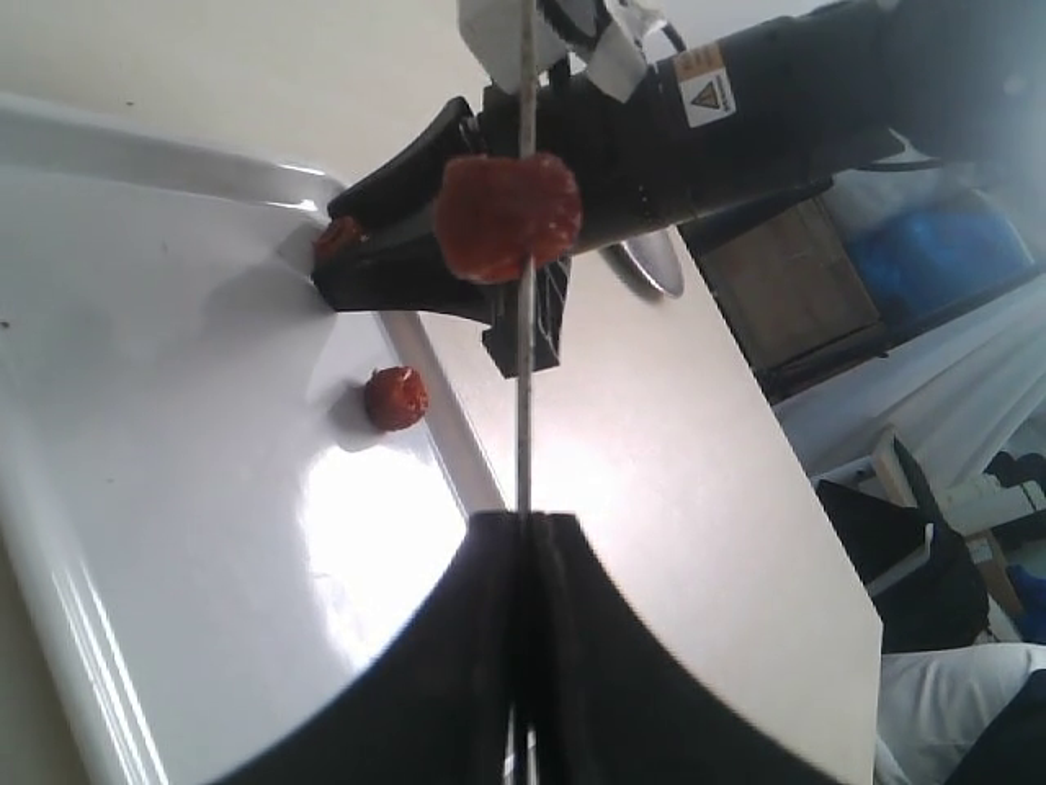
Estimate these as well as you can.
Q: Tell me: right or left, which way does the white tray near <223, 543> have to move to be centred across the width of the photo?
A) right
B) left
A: A
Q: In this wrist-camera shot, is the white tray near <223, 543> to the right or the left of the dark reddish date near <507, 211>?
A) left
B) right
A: A
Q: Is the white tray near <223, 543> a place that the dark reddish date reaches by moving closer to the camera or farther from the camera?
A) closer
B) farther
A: B
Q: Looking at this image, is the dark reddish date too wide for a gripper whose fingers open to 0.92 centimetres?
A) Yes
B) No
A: A
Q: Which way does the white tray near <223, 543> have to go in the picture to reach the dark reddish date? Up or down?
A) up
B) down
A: A
